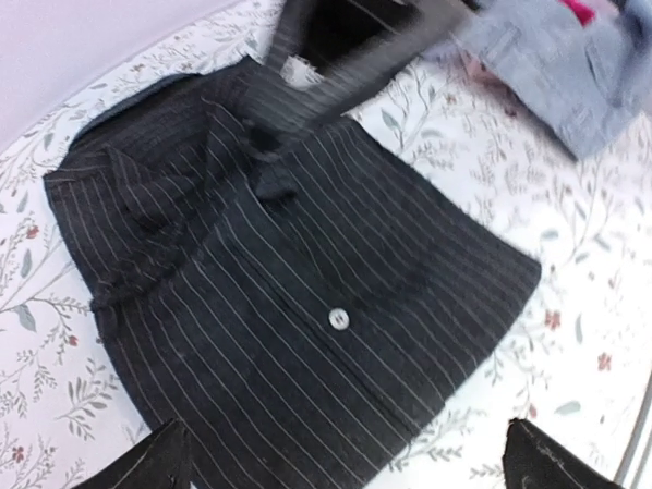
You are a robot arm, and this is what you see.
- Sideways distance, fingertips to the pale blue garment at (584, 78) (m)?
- Right 0.275 metres
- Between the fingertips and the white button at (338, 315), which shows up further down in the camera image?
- The fingertips
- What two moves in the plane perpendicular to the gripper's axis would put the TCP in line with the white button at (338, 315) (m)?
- Left 0.005 metres, down 0.042 metres
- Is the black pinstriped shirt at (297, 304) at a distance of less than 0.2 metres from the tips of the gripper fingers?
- Yes
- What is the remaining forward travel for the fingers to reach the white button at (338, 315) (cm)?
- 12.5 centimetres
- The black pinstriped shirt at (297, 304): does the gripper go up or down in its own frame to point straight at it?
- Down
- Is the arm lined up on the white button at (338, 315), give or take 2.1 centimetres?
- No
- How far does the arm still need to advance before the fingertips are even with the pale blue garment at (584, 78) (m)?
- 0.330 metres
